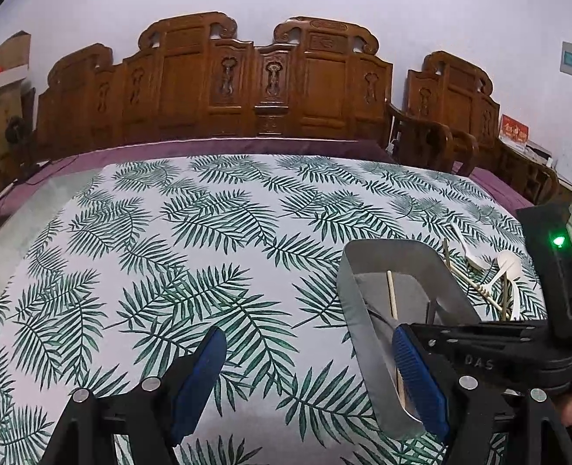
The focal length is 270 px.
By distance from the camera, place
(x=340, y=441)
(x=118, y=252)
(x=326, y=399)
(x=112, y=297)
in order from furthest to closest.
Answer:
(x=118, y=252), (x=112, y=297), (x=326, y=399), (x=340, y=441)

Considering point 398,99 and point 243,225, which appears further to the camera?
point 398,99

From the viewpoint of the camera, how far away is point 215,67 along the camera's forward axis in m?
1.108

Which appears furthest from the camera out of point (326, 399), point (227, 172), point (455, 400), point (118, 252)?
point (227, 172)

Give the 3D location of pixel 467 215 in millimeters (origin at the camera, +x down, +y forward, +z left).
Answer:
(-48, 502, -403)

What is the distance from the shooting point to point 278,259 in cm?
34.6

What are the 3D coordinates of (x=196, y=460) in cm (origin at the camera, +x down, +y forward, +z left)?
(17.1, 14.3, 7.5)

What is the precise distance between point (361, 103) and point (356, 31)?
409mm

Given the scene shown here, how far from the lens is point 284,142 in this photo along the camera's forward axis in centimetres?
114.9

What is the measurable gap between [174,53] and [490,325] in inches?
59.78

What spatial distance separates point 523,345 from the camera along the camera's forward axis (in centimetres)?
9.1

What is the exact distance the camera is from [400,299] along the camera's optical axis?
0.290 metres

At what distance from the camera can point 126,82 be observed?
107.3 centimetres

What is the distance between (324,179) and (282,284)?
0.320 meters

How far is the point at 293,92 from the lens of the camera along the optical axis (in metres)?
1.184

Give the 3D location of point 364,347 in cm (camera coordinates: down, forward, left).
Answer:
(10.2, 21.5, -6.9)

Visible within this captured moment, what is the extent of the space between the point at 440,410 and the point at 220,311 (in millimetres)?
243

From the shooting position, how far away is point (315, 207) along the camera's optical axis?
463 mm

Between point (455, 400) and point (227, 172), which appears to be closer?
point (455, 400)

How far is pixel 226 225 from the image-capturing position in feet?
1.318

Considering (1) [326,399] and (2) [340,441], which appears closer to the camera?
(2) [340,441]

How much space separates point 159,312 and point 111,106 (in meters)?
1.407

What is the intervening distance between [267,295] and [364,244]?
0.125 metres
